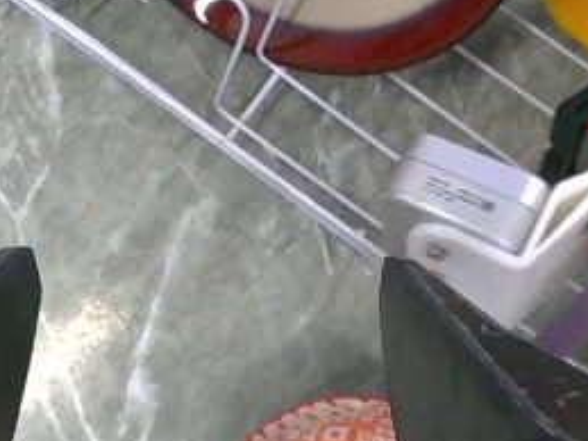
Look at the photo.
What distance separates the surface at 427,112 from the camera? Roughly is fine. The surface at 427,112 sits about 43 cm away.
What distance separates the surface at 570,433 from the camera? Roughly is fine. The surface at 570,433 sits about 8 cm away.
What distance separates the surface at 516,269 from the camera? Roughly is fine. The surface at 516,269 sits about 24 cm away.
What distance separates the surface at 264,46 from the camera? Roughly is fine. The surface at 264,46 sits about 39 cm away.
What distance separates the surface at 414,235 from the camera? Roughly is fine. The surface at 414,235 sits about 25 cm away.
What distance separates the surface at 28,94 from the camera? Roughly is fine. The surface at 28,94 sits about 41 cm away.
